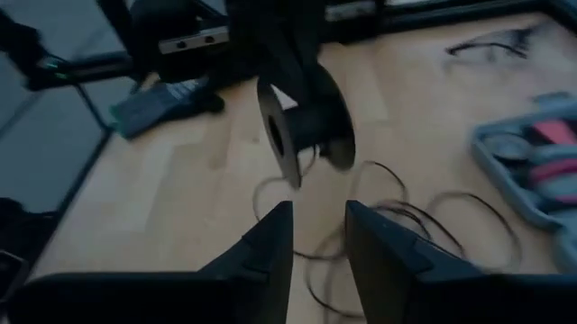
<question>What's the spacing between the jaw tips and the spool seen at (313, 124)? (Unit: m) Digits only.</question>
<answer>0.067</answer>
